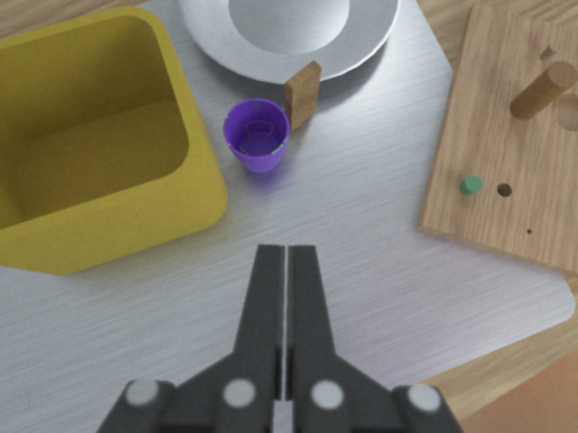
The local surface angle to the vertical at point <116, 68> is 0°.
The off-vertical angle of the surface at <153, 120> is 90°.
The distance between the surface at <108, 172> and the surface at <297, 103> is 159mm.
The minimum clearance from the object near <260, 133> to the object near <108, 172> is 12mm.
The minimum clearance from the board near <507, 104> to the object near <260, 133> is 117mm.
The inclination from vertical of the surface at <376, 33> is 60°.
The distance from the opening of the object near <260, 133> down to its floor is 40mm.
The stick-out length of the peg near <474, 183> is 11mm.
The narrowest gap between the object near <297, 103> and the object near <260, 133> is 10mm.
